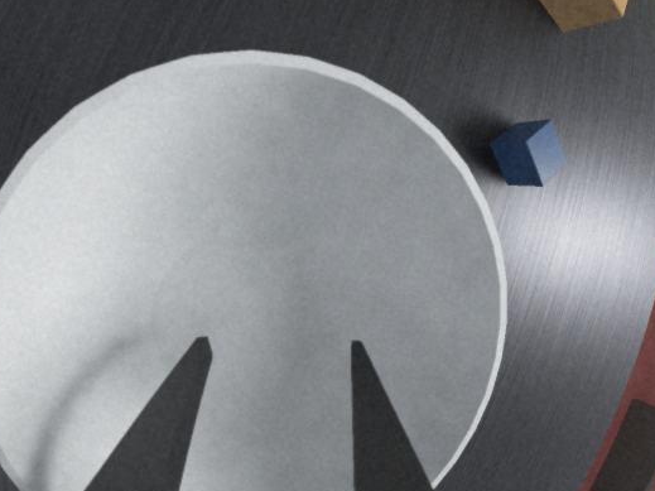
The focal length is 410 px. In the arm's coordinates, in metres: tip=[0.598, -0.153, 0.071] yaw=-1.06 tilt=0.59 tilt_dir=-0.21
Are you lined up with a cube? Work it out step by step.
Cube: at (529, 153)
Spot straight below the gripper: (262, 326)
Error right in the picture ~ 0.109 m
Error up in the picture ~ 0.066 m
Picture right, in the arm's axes = (cos(yaw), sin(yaw)) = (cos(-1.06), sin(-1.06)) = (0.489, -0.872)
Picture up, in the arm's axes = (-sin(yaw), cos(yaw)) = (0.872, 0.489)
Move = error right * picture right + error up * picture up = 0.109 * (0.489, -0.872) + 0.066 * (0.872, 0.489) = (0.111, -0.063) m
Goal = tip + move = (0.598, -0.153) + (0.111, -0.063) = (0.709, -0.216) m
Length of the move = sqrt(0.111**2 + (-0.063)**2) = 0.128 m
Lined up (within 0.02 m)? 0.128 >= 0.02, so no
